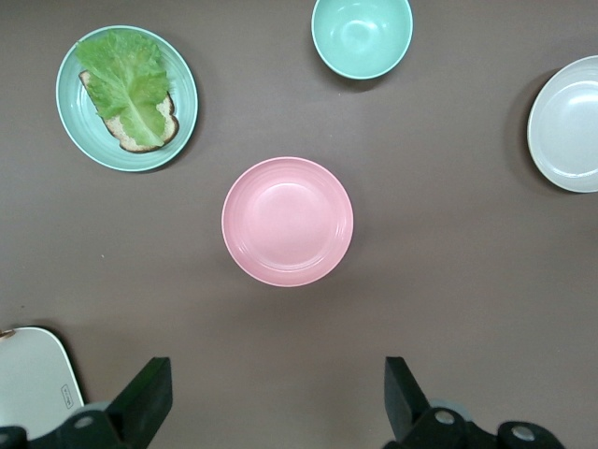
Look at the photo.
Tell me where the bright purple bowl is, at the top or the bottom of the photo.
The bowl at the top of the photo is turquoise green, not purple.

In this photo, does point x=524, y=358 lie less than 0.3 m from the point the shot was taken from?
No.

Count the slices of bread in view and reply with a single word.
One

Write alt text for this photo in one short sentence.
Overhead view of a gripper above a grey-brown surface with colourful dishes and a slice of bread topped with lettuce.

